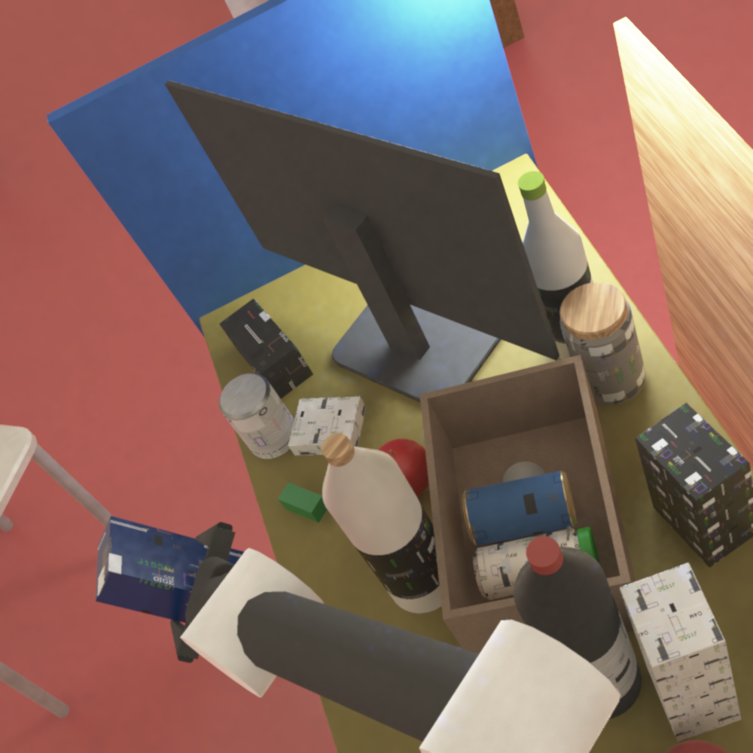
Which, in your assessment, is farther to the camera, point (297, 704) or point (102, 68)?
point (102, 68)

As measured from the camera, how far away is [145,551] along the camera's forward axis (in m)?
1.162

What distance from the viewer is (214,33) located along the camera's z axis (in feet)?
4.682

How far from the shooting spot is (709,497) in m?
1.139

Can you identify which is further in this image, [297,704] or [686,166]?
[297,704]

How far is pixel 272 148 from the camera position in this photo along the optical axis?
136.2cm

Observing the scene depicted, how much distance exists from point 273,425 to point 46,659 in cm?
120.8

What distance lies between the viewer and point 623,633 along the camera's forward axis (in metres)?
1.094

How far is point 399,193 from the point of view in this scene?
1259mm

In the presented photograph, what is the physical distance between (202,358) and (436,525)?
1616 mm

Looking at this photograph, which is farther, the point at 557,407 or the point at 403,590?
the point at 557,407

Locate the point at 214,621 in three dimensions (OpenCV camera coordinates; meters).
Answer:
(-0.130, 0.197, 0.894)

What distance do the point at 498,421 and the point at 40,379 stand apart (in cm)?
183.8

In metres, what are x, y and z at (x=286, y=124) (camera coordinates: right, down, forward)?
(-0.104, -0.292, 1.291)

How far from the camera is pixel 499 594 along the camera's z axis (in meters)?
1.273

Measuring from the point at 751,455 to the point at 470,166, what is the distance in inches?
45.98

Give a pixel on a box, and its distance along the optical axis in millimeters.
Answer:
(266,348), 1569 millimeters

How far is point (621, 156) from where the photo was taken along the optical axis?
2.714 m
